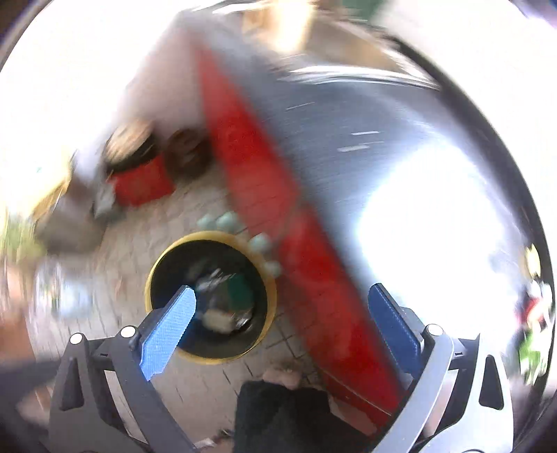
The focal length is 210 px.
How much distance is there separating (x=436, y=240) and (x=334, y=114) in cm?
16.4

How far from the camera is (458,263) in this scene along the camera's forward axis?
0.520ft

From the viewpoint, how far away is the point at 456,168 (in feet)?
0.690

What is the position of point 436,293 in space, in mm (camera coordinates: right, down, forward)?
(139, 58, 145)

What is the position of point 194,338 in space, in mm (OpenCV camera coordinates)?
(-192, 251, 413)

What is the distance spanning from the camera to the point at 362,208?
0.530 feet

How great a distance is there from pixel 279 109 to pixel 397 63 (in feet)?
1.275

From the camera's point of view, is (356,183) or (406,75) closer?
(356,183)

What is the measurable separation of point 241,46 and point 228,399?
1.084 metres

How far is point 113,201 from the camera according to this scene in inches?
28.85

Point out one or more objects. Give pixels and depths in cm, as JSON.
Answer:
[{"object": "table", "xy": [348, 115], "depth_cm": 20.2}, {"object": "tiled floor", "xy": [167, 227], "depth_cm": 89.0}, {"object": "yellow-rimmed bin", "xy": [209, 296], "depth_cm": 52.8}]

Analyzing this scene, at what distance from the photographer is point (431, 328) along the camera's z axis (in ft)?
0.209

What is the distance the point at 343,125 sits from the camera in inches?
7.64

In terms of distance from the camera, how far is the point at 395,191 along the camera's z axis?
6.83 inches

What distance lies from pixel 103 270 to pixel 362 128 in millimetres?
1128

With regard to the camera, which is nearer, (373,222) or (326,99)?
(373,222)

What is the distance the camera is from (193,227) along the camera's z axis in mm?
910

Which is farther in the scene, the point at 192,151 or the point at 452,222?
the point at 192,151
